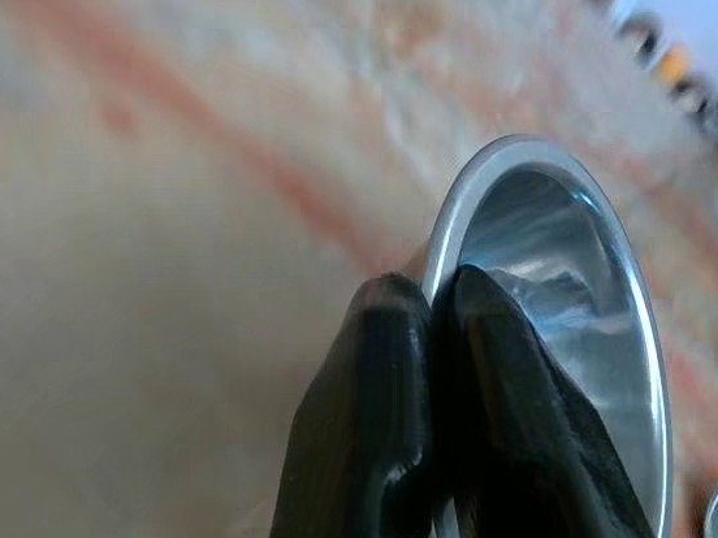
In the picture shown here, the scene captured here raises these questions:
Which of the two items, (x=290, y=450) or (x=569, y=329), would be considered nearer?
(x=290, y=450)

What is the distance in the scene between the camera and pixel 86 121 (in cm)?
15.3

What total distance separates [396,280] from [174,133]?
0.374ft

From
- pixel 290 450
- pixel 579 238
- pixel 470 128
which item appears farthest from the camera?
pixel 470 128

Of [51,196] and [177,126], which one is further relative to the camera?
[177,126]

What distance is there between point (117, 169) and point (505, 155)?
106 mm

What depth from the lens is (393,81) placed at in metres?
0.26

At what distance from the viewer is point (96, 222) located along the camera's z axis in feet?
0.46

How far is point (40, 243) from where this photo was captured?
12.9cm

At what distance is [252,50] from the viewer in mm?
211

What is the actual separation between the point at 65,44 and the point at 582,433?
17.5 centimetres

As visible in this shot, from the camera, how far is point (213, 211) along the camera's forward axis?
0.16 meters

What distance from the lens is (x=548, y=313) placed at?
16.4 centimetres

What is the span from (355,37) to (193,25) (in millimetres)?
93

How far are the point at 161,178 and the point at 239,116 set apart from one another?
45 millimetres

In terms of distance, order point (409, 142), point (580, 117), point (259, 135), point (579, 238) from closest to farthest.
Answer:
point (579, 238) < point (259, 135) < point (409, 142) < point (580, 117)

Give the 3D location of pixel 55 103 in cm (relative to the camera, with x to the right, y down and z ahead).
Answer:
(-8.4, -4.6, 15.0)

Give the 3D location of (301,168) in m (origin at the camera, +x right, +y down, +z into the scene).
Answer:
(-0.021, -0.037, 0.194)

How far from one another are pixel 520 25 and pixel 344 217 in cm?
35.2

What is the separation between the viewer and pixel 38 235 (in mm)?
129

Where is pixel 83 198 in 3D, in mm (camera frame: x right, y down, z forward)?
(-71, -18, 141)

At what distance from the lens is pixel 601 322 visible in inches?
6.71

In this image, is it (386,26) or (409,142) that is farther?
(386,26)
